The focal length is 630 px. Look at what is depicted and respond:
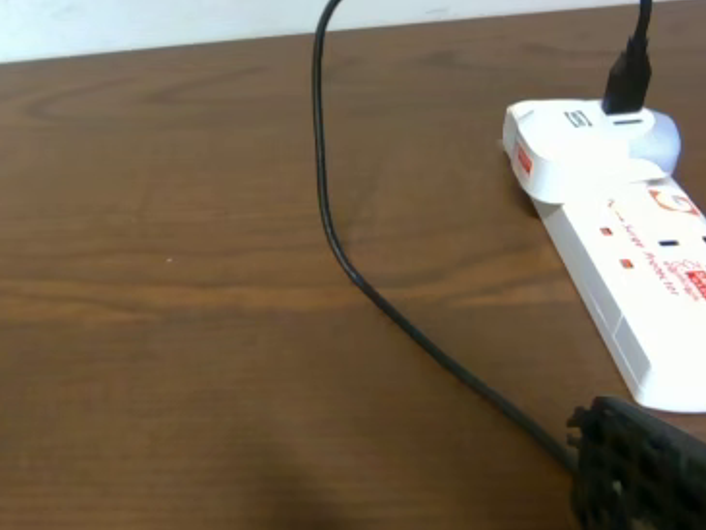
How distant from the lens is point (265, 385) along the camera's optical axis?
0.270m

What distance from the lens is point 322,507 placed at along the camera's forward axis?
0.755ft

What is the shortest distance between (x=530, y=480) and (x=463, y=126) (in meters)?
0.249

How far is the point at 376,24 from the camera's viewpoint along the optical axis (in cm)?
56.7

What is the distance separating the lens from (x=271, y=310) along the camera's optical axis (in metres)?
0.305

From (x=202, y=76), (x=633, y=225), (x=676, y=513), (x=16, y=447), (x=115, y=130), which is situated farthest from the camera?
(x=202, y=76)

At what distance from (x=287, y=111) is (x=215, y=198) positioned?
0.112 m

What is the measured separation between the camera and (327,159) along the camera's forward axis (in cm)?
40.4

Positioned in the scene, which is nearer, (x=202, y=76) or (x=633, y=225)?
(x=633, y=225)

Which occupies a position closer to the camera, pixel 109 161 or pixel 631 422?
pixel 631 422

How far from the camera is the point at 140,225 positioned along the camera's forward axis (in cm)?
35.7

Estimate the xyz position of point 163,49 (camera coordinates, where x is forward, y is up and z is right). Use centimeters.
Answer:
(55.6, 20.1, -17.6)

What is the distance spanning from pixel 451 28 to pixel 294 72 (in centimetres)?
14.8

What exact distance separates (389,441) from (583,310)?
11.1 centimetres

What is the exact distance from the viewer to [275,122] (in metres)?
0.442

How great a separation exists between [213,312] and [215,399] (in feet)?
0.172

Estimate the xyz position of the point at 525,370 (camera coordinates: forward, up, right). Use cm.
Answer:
(27.6, -4.3, 6.9)

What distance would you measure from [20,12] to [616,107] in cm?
49.5

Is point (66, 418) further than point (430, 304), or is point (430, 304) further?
point (430, 304)

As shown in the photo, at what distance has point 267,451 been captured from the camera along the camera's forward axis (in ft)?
0.811

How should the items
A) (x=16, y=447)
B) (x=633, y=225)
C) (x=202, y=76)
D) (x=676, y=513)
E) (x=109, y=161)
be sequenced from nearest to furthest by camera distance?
1. (x=676, y=513)
2. (x=16, y=447)
3. (x=633, y=225)
4. (x=109, y=161)
5. (x=202, y=76)

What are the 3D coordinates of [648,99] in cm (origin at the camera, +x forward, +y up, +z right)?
(44.0, 10.9, 19.0)

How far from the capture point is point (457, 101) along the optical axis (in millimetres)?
452
